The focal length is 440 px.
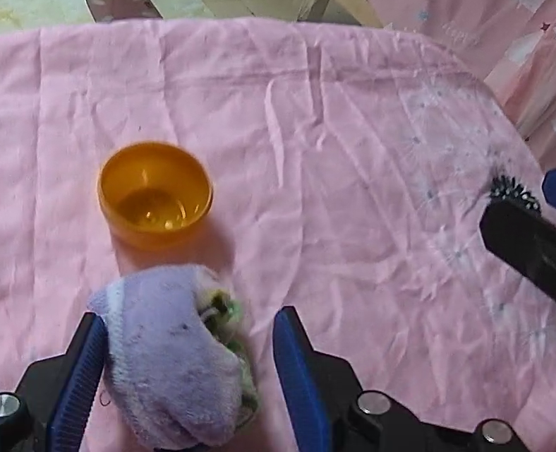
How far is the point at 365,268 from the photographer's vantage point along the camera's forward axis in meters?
0.18

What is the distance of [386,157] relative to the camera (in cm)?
22.6

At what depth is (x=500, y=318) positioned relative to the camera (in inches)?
7.65

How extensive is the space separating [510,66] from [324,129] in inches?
45.05

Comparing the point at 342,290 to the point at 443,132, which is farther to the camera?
the point at 443,132

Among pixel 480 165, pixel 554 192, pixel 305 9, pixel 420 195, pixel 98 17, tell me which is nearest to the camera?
pixel 554 192

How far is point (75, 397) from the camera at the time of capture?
0.08 m

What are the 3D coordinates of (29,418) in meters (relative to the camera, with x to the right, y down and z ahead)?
(-0.045, 0.037, 0.066)

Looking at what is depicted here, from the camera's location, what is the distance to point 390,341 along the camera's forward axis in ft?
0.55

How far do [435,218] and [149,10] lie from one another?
5.429ft

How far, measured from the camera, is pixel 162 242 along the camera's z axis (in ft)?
0.49

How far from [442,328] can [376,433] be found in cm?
11.9

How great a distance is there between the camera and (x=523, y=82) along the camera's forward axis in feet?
3.37

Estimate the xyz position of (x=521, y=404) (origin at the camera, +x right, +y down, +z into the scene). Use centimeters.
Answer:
(12.2, 8.3, 17.2)

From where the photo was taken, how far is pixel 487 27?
1114 millimetres

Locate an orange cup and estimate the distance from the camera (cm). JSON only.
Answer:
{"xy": [154, 194], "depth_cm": 16.5}

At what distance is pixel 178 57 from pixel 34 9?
1617 millimetres

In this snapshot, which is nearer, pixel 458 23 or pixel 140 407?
pixel 140 407
